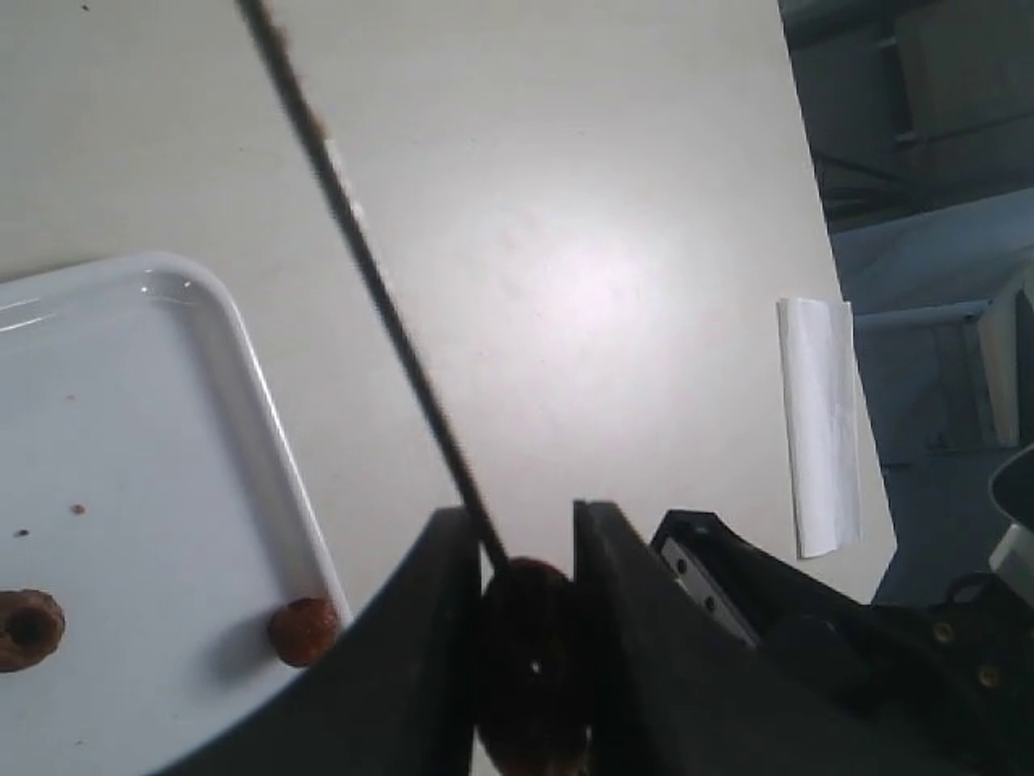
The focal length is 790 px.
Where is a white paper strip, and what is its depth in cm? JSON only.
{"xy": [816, 332], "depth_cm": 77.8}
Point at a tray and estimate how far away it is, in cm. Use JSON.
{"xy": [152, 485], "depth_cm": 28.4}
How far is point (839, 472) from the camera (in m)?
0.79
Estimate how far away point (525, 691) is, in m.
0.10
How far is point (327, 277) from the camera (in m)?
0.35
